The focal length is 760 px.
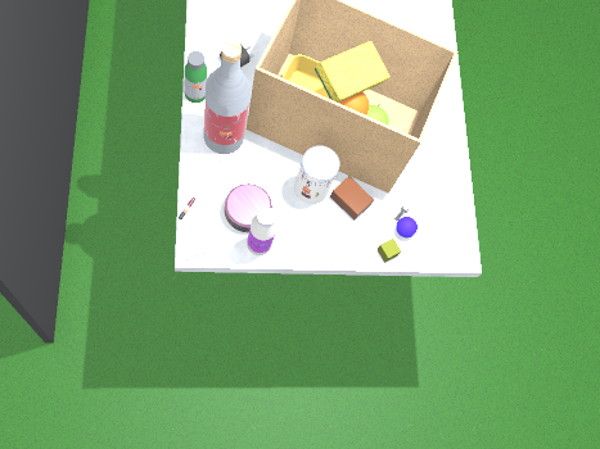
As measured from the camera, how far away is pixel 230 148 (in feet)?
4.606

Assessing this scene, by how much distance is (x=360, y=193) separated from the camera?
1399 mm

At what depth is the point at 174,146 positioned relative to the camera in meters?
2.109

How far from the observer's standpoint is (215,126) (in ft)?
4.354

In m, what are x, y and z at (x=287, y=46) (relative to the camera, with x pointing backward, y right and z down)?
(-1.449, -0.025, -0.344)

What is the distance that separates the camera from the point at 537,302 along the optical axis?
2095mm

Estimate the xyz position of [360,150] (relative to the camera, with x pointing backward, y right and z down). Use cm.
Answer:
(-134.1, 10.8, -13.2)

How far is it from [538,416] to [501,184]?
0.663 metres

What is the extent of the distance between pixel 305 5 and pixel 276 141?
0.258 m

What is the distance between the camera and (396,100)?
150.9cm

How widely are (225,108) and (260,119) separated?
0.473 feet

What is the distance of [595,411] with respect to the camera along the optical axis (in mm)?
2010

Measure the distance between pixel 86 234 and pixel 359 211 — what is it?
2.956ft

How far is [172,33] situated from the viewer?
2.233 m

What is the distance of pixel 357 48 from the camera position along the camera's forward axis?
1.302 meters

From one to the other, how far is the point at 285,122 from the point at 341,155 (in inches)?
4.71

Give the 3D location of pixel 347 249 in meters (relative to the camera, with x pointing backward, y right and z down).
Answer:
(-1.392, 0.088, 0.046)
